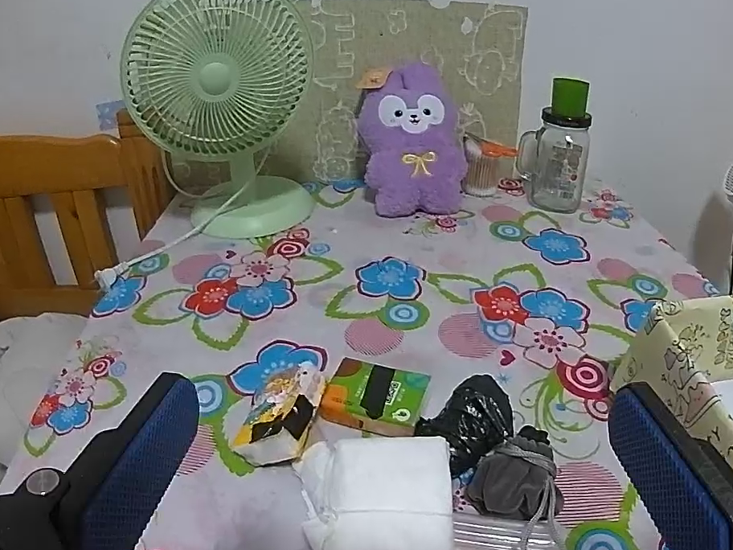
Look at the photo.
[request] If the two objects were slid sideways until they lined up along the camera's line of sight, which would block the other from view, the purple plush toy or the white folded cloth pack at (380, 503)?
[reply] The white folded cloth pack.
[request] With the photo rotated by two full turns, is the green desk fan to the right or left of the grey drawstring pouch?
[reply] Left.
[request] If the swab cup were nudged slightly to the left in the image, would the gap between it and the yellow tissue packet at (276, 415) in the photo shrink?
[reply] Yes.
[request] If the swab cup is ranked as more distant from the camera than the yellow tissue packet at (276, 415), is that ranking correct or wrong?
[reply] Correct.
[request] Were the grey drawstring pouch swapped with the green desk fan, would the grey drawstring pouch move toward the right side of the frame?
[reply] No.
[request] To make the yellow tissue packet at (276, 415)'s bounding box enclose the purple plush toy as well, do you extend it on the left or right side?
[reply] Right.
